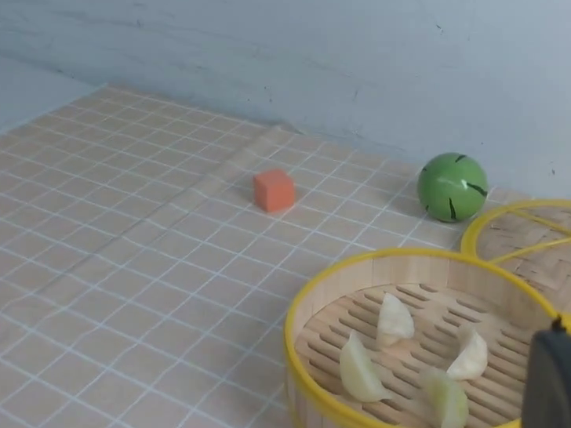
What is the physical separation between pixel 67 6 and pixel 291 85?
1.516 ft

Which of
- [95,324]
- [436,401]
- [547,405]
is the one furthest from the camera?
[95,324]

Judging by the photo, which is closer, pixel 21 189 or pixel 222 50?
pixel 21 189

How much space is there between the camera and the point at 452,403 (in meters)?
0.518

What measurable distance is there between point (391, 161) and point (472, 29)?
0.202 m

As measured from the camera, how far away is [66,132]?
107.8cm

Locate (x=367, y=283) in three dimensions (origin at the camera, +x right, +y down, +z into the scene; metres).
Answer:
(0.076, 0.065, 0.661)

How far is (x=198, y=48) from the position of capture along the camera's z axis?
1079mm

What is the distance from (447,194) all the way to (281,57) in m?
0.349

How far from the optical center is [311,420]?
0.530 metres

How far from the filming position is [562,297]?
2.130 feet

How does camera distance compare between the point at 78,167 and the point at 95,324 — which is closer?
the point at 95,324

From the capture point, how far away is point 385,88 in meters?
0.916

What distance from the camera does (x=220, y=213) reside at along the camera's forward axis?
85.0 centimetres

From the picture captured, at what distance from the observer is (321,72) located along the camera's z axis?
3.162ft

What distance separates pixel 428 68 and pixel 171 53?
0.441 m

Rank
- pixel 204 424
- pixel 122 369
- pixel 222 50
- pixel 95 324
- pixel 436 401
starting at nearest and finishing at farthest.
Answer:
1. pixel 436 401
2. pixel 204 424
3. pixel 122 369
4. pixel 95 324
5. pixel 222 50

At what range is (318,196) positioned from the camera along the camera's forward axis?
2.853ft

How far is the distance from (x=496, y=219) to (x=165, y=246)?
0.365 metres

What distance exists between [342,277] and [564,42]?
1.187 ft

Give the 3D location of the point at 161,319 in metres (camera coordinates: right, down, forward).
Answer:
(-0.120, 0.102, 0.692)

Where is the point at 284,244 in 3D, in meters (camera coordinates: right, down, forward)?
(-0.001, 0.033, 0.787)

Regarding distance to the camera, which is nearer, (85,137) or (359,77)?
(359,77)
